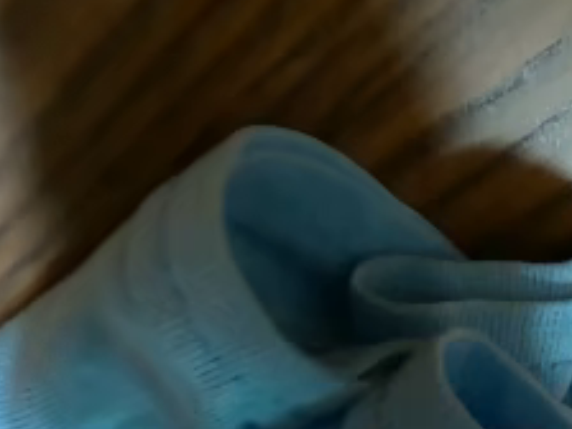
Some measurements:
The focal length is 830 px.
Input: Which of the point at (x=489, y=246) and the point at (x=524, y=376) is at the front, depth-wise?
Output: the point at (x=524, y=376)
Input: Is the gap between the camera and the point at (x=552, y=287) smaller than 60 mm?
Output: nope
Input: Depth of the point at (x=269, y=90) from the viewer? (in mm)
Output: 102 mm
Input: Depth reading at the point at (x=391, y=223)? (in mm)
Output: 107 mm
Input: how far away is the point at (x=259, y=108) from the camera in this shot
(in mm)
Output: 104 mm
Input: Estimate the camera's range to the point at (x=284, y=82). (in mm)
Output: 102 mm
